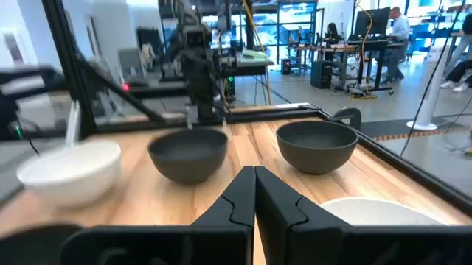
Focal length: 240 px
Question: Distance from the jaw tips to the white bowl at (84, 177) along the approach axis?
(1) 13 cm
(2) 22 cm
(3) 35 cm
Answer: (2)

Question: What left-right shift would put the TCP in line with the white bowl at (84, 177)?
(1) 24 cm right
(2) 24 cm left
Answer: (2)

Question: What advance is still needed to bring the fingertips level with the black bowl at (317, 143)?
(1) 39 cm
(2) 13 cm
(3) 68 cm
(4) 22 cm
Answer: (1)

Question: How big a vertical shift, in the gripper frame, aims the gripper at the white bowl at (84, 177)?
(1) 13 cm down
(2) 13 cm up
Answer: (1)

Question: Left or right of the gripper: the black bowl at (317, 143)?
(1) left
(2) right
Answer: (2)

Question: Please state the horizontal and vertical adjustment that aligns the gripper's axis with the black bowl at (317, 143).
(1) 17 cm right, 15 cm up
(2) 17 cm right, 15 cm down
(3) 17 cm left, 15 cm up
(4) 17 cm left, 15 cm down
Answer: (2)

